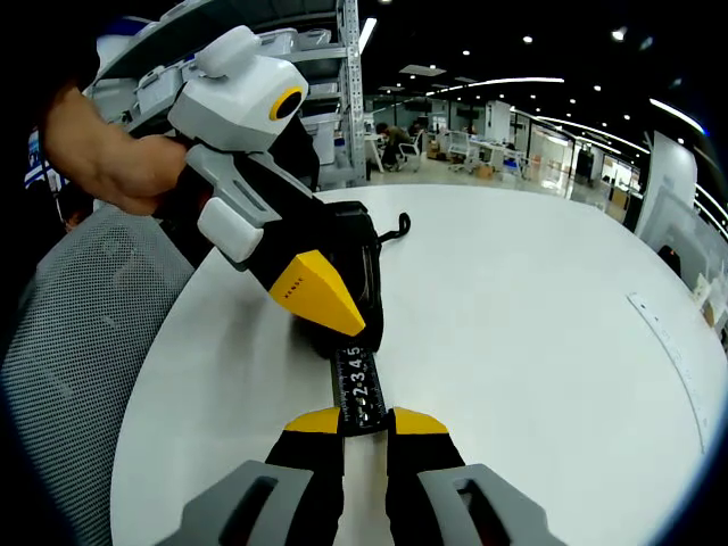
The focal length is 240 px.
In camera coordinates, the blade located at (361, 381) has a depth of 5 inches.
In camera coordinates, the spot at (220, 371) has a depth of 6 inches.
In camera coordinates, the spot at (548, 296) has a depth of 8 inches.
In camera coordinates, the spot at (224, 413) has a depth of 5 inches.
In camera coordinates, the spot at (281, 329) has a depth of 7 inches.
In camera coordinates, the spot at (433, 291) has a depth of 8 inches.
